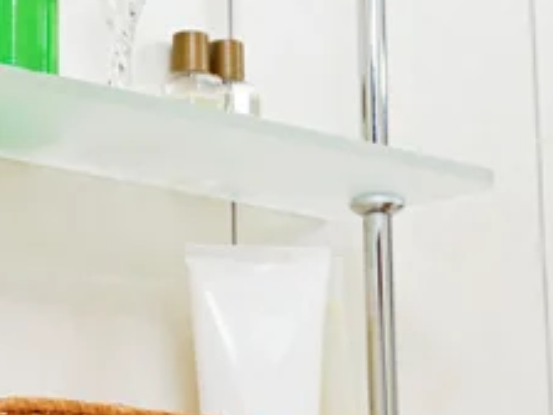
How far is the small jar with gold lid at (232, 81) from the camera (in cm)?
242.2
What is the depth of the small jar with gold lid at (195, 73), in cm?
241.3
